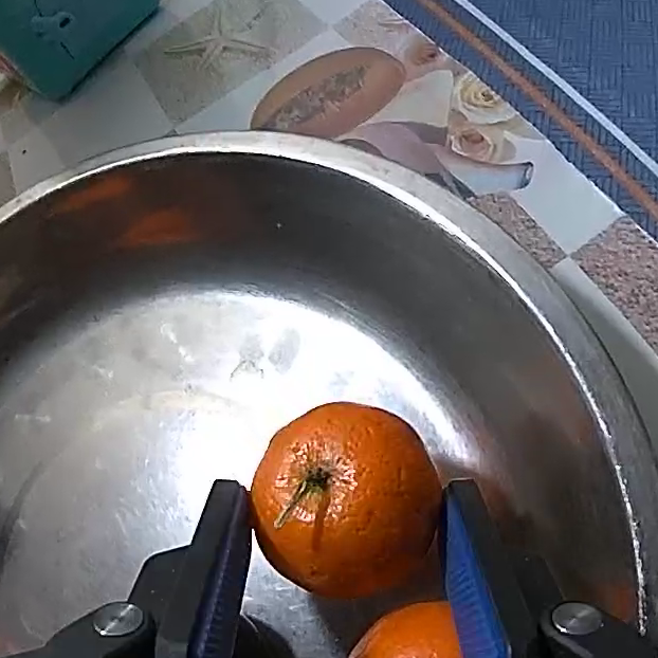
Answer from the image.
- The tangerine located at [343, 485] doesn't move. Which direction in the frame, up or down, does the metal plate located at [114, 346] have to travel to reach it?
- down
- Going by the photo, to move the metal plate located at [114, 346] to where the tangerine is, would you go right or left?
- right
- Is the tangerine narrow enough to be grasped by fingers that can open only to 6.8 centimetres? True or false?
- true
- With respect to the camera, is the metal plate located at [114, 346] moved farther or closer when it's brought to the tangerine?
- closer
